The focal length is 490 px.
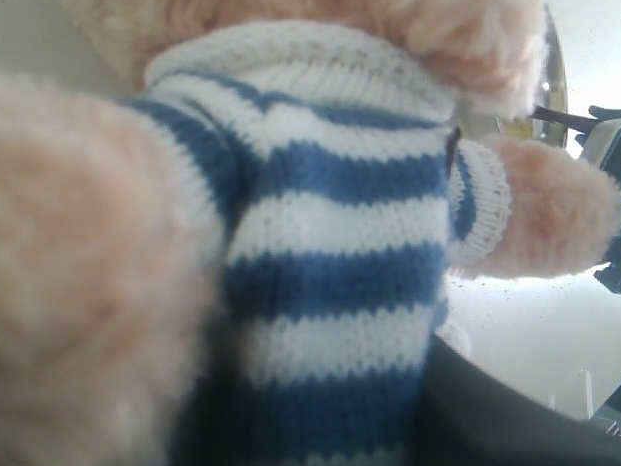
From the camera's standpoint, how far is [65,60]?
0.552ft

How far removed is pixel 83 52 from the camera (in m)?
0.172

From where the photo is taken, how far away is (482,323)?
1.281 feet

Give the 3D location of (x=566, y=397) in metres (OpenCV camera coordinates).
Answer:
(0.264, 0.169, 0.523)

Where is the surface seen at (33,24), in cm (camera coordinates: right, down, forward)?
(-9.2, -6.9, 16.1)

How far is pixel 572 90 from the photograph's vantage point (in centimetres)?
59.5

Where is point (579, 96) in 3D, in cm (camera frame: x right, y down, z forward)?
(33.4, -17.0, 61.4)

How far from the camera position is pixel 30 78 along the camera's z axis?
0.161m

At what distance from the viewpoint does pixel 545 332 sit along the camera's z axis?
0.486m

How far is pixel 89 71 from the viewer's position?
0.174 metres

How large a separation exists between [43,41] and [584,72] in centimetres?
66.0

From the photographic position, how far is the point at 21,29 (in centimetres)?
15.9

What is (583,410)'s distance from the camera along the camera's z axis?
55.8cm
